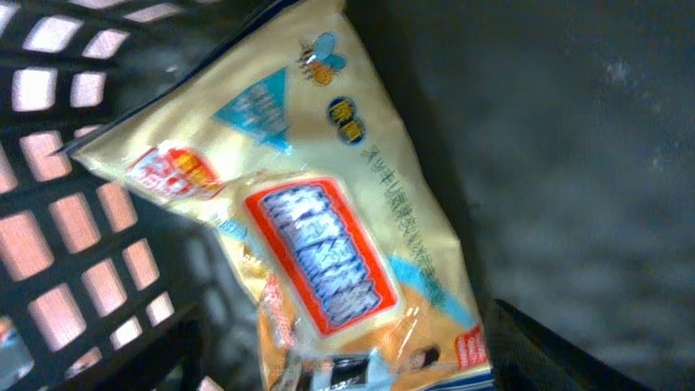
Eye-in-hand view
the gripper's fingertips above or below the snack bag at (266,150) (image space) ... below
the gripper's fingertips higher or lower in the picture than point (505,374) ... higher
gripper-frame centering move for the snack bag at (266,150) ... 3.0 centimetres left and 2.9 centimetres up
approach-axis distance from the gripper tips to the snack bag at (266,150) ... 5.6 centimetres
